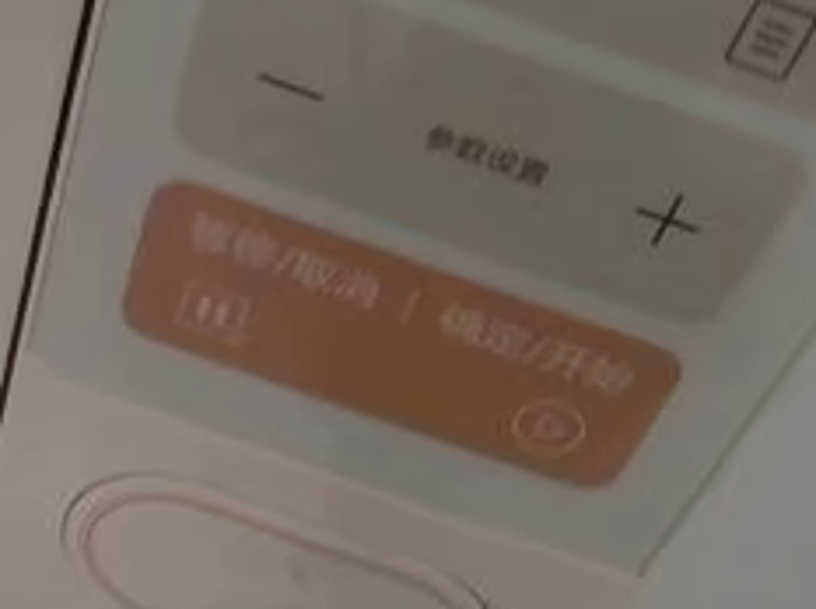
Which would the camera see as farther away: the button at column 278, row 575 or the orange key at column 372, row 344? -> Of the two, the button at column 278, row 575 and the orange key at column 372, row 344, the farther is the button.
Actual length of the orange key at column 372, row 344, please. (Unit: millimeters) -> Judging from the image, the orange key at column 372, row 344 is about 59 mm long.
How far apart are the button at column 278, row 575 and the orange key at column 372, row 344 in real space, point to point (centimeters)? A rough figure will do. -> Straight-line distance, the button at column 278, row 575 to the orange key at column 372, row 344: 4 cm.
